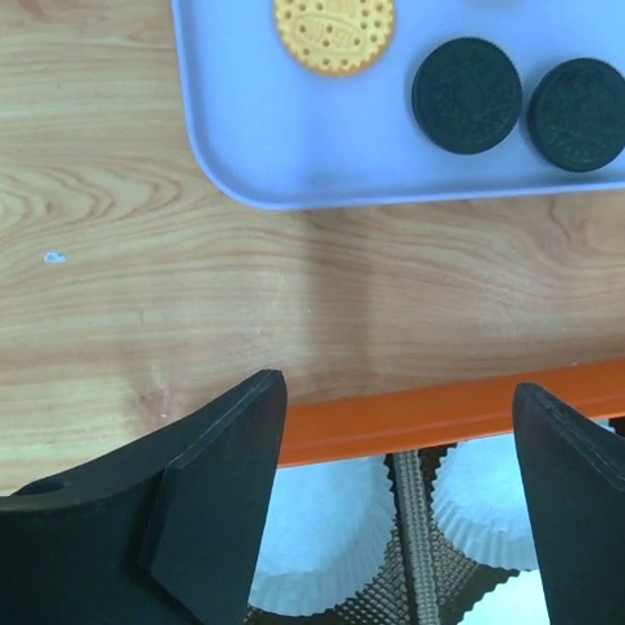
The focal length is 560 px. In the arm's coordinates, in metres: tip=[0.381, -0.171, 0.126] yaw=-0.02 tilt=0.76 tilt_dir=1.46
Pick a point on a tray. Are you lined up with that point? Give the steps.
Tray: pixel (307, 139)
Where the gripper would land if lowered straight down: (377, 329)
Gap right in the image: about -0.031 m
Gap up in the image: about 0.082 m
Image right, in the arm's axes = (cos(yaw), sin(yaw)) = (cos(-0.02), sin(-0.02)) = (1.000, -0.020)
Image up, in the arm's axes = (-sin(yaw), cos(yaw)) = (0.020, 1.000)
Move = gap right * image right + gap up * image up = -0.031 * (1.000, -0.020) + 0.082 * (0.020, 1.000) = (-0.029, 0.083) m
New position = tip + move = (0.381, -0.171) + (-0.029, 0.083) = (0.352, -0.088) m
Distance to move = sqrt((-0.029)^2 + 0.083^2) = 0.088 m
Lined up (within 0.02 m)? 0.088 >= 0.02, so no
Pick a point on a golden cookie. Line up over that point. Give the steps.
Golden cookie: pixel (335, 31)
Where the gripper would land if lowered straight down: (377, 329)
Gap right in the image: about -0.019 m
Gap up in the image: about 0.123 m
Image right, in the arm's axes = (cos(yaw), sin(yaw)) = (cos(-0.02), sin(-0.02)) = (1.000, -0.020)
Image up, in the arm's axes = (-sin(yaw), cos(yaw)) = (0.020, 1.000)
Move = gap right * image right + gap up * image up = -0.019 * (1.000, -0.020) + 0.123 * (0.020, 1.000) = (-0.017, 0.123) m
New position = tip + move = (0.381, -0.171) + (-0.017, 0.123) = (0.364, -0.048) m
Distance to move = sqrt((-0.017)^2 + 0.123^2) = 0.124 m
Lined up before moving (within 0.02 m)? 0.124 >= 0.02, so no
